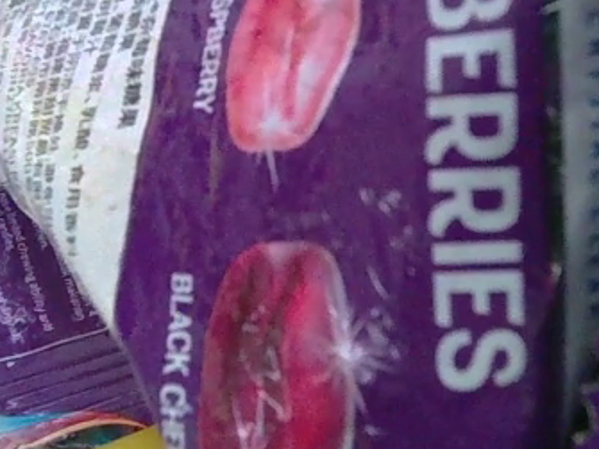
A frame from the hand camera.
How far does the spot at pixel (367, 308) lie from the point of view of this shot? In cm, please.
Approx. 4.5 cm.
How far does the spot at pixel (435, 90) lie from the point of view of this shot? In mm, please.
Approx. 42 mm.
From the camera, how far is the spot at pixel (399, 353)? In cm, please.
Approx. 4.4 cm.
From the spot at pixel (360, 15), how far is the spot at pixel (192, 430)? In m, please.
Approx. 0.032 m.
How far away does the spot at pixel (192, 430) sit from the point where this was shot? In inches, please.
Approx. 2.1 in.
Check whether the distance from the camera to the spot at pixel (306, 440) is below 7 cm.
Yep.
